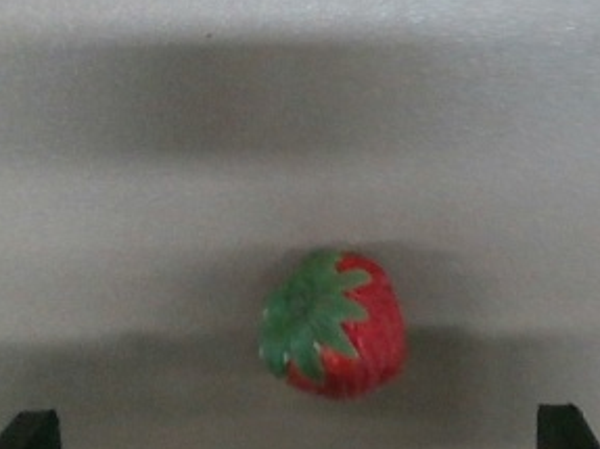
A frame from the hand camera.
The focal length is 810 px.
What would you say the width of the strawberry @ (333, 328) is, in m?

0.032 metres

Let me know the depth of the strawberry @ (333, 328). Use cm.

17.6 centimetres

